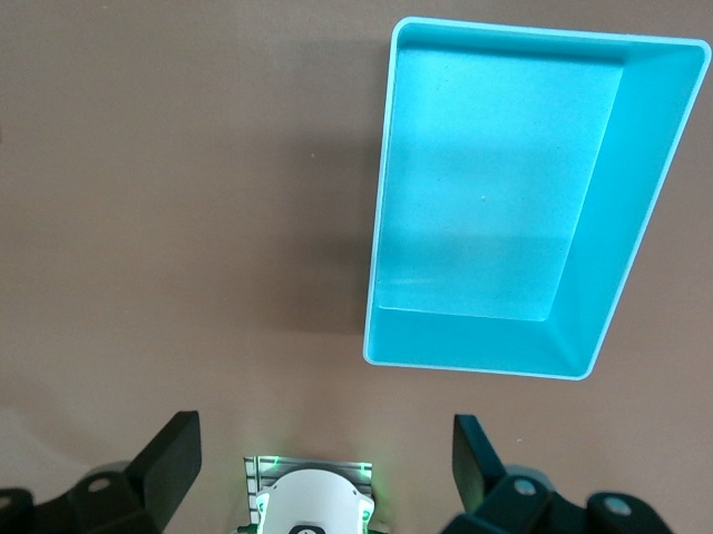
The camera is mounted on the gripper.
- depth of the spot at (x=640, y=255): 49 cm
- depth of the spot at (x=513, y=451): 63 cm
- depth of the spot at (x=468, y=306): 53 cm
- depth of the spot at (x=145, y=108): 45 cm
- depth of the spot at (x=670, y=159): 35 cm
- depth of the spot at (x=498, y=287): 52 cm
